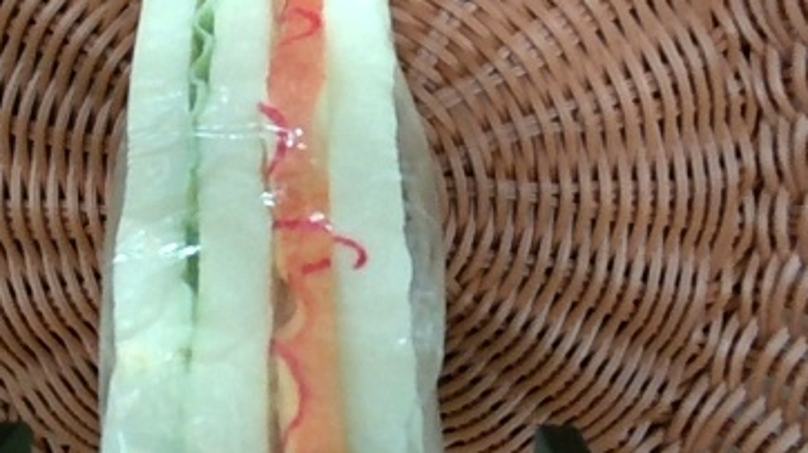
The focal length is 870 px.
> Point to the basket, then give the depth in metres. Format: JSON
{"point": [706, 63], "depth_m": 0.208}
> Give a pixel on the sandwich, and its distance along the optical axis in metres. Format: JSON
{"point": [271, 286], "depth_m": 0.137}
